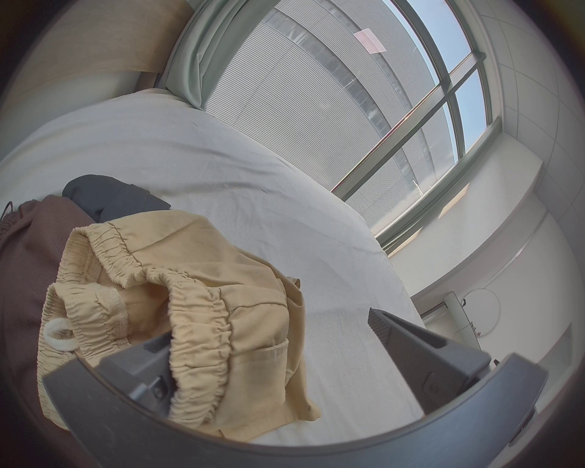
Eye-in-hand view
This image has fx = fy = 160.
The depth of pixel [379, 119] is 40.5 inches.
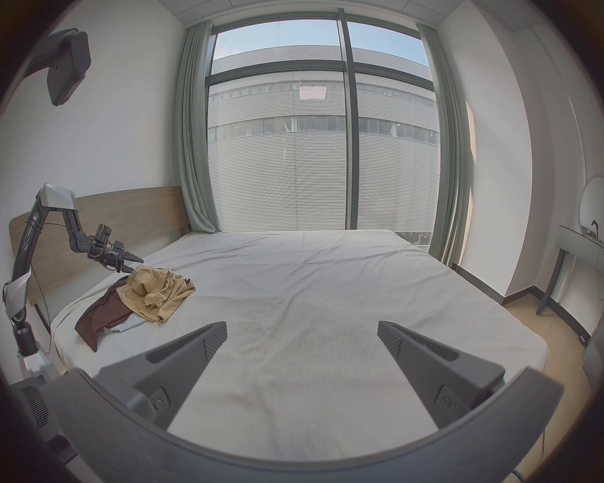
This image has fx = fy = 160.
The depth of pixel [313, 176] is 57.7 inches.
